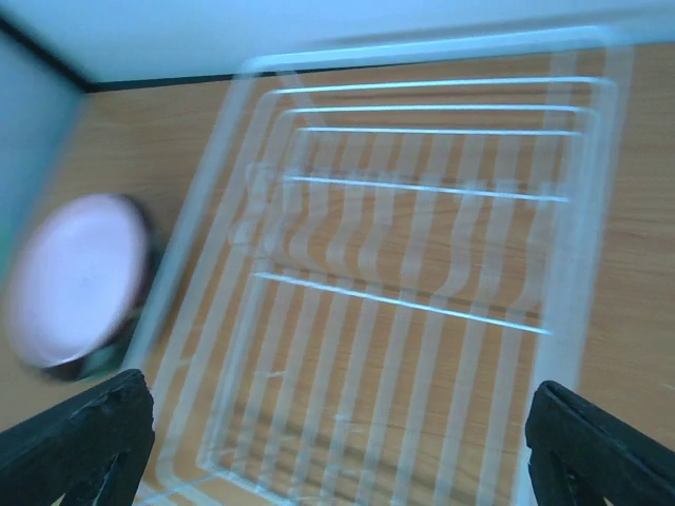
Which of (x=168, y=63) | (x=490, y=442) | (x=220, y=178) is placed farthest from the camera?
(x=168, y=63)

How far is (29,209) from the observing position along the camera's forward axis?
0.729 metres

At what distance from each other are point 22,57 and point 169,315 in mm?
558

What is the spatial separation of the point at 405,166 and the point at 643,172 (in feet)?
0.665

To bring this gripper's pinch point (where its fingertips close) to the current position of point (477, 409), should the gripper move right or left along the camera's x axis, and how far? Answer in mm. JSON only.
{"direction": "right", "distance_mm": 109}

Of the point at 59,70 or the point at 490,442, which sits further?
the point at 59,70

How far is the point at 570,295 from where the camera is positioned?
1.063ft

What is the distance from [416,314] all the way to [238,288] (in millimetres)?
199

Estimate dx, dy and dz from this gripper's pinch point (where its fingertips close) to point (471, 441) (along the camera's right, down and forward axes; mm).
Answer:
(103, 115, 222)

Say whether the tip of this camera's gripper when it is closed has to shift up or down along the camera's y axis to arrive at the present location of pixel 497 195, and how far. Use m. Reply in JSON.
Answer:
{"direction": "up", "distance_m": 0.083}

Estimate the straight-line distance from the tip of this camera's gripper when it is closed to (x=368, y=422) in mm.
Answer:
283

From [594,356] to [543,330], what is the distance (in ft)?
0.125

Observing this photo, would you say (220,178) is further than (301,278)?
Yes

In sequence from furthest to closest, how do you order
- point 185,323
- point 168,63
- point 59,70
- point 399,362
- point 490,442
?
point 59,70
point 168,63
point 185,323
point 399,362
point 490,442

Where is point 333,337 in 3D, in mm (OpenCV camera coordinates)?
(-3, 82, 391)

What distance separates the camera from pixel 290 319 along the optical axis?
41.7 centimetres

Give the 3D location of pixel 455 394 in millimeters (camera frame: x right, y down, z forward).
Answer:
(96, 117, 333)

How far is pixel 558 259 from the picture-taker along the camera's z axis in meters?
0.336

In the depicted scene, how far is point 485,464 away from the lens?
309 millimetres

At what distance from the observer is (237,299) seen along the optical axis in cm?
45.1

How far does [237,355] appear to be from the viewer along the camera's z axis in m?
0.427

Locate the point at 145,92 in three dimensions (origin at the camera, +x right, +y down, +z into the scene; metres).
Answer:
(-0.310, -0.256, 0.660)

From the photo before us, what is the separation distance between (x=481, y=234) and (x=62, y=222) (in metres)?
0.495

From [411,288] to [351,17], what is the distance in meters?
0.302

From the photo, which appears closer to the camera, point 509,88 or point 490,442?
point 490,442

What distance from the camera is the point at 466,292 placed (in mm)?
357

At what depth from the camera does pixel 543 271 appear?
1.108 feet
